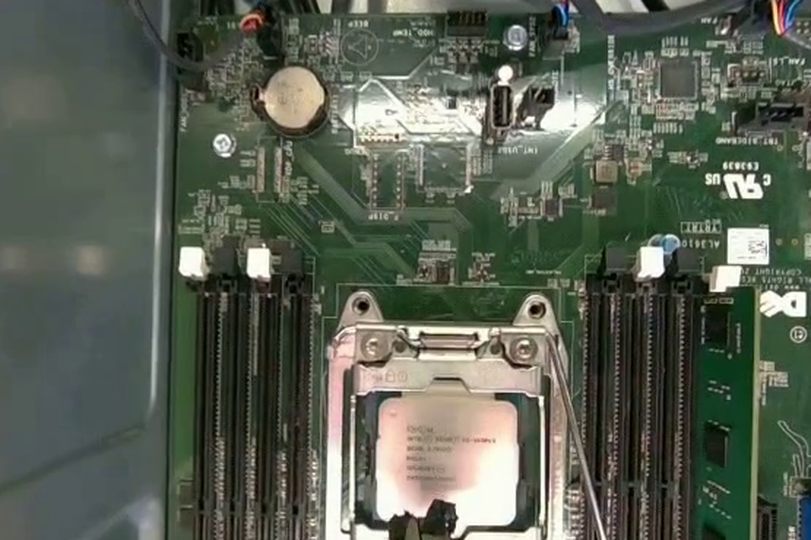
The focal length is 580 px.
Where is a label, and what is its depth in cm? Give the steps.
Pixel: (747, 244)
Opposite edges: (726, 246), (769, 246)
Size in pixels = 769 - 726 = 43 px
Real size ≈ 1.3 cm
Depth = focal length × real size / size in pixels = 580 × 1.3 / 43 = 17.5 cm
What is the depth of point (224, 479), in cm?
18.8
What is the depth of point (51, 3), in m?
0.131
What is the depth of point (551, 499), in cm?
18.4
